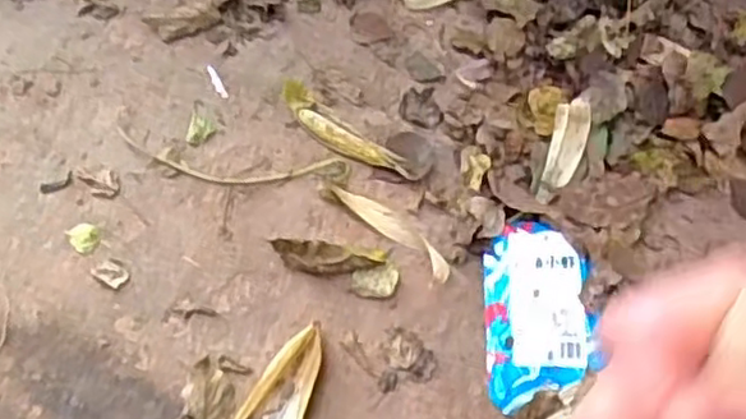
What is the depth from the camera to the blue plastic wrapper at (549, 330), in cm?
94.6
